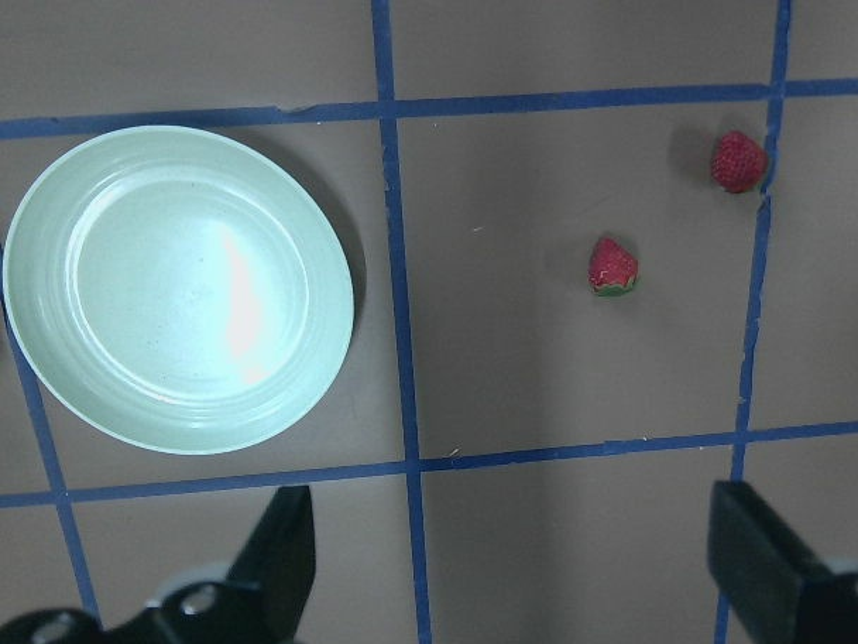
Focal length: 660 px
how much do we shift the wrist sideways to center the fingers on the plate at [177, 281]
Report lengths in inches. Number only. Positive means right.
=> -7.6
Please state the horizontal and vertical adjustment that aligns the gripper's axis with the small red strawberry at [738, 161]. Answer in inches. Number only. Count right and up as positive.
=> 5.8, 3.6
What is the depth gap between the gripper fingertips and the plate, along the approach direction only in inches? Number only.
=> 9.9
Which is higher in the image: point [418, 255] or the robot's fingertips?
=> point [418, 255]
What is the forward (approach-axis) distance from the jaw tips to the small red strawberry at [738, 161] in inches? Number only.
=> 10.2
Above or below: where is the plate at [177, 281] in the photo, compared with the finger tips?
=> above
